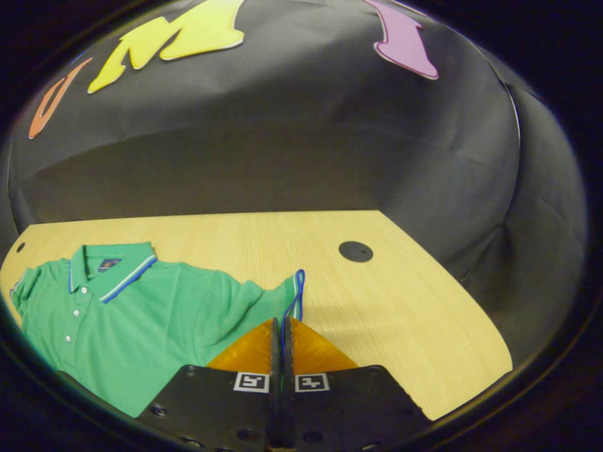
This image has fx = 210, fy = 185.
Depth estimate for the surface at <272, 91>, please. 22.2 centimeters
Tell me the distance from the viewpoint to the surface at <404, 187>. 37.6 centimeters
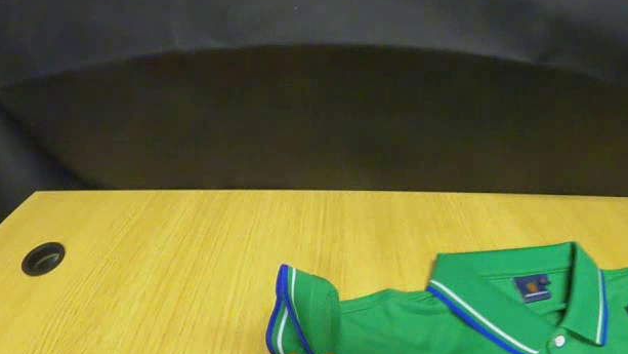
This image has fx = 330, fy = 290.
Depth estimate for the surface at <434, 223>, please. 30.6 centimeters
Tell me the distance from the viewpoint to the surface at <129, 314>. 19.4 centimeters
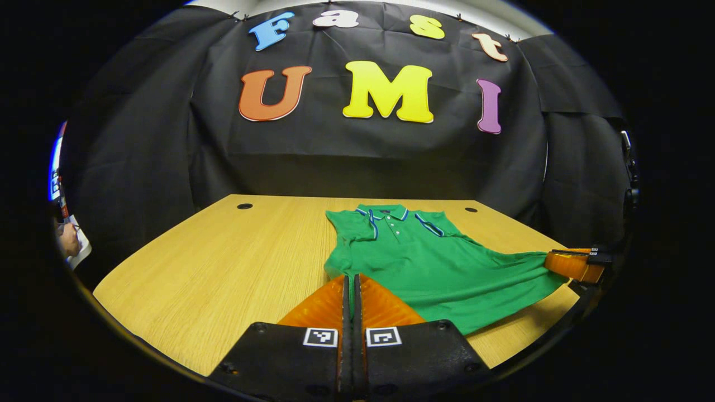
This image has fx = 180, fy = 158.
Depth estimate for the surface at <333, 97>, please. 57.3 centimeters
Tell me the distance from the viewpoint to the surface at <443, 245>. 34.6 centimeters
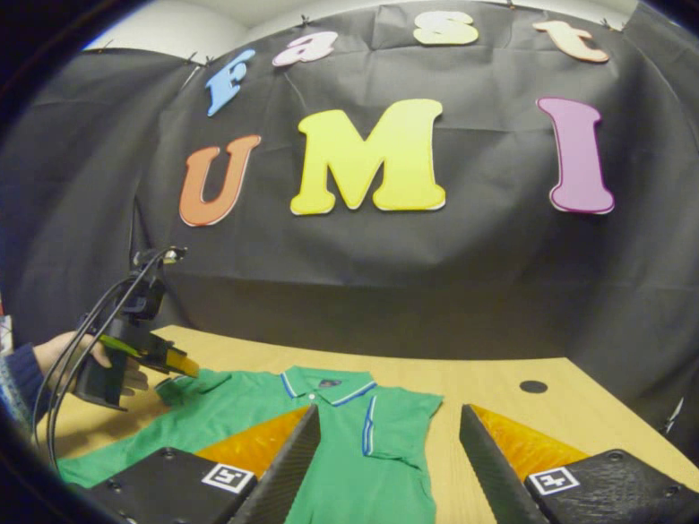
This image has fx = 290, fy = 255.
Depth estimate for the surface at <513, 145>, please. 47.2 centimeters
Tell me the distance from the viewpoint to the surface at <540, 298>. 48.1 centimeters
